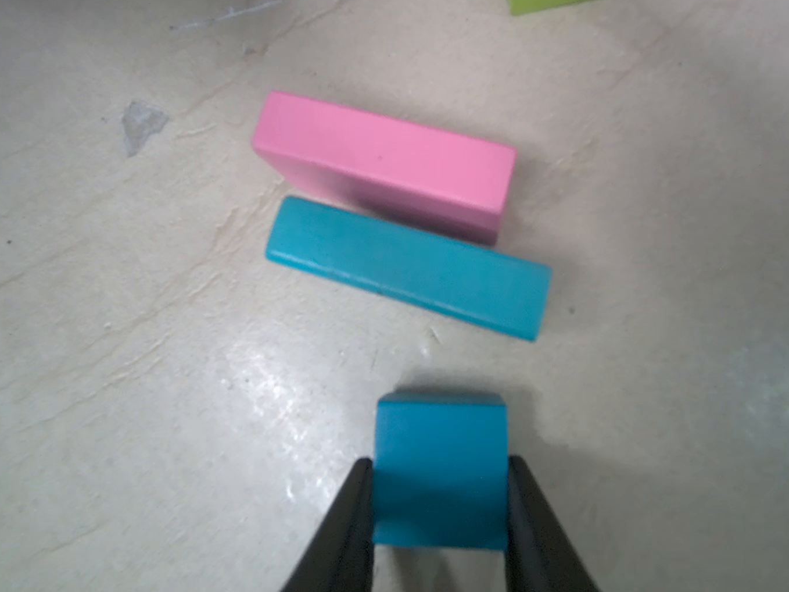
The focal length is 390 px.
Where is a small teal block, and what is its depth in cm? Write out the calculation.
Pixel: (442, 442)
Opposite edges: (373, 469), (507, 473)
Apparent size = sqrt((507 - 373)**2 + (473 - 469)**2) = 134 px
Real size ~ 3.0 cm
Depth = focal length * real size / apparent size = 390 * 3.0 / 134 = 8.7 cm
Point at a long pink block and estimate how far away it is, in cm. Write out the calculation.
Pixel: (430, 177)
Opposite edges: (253, 136), (506, 197)
Apparent size = sqrt((506 - 253)**2 + (197 - 136)**2) = 260 px
Real size ~ 6.0 cm
Depth = focal length * real size / apparent size = 390 * 6.0 / 260 = 9.0 cm
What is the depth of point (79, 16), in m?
0.138
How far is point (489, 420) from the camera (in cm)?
8.8
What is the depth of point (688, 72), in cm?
11.1
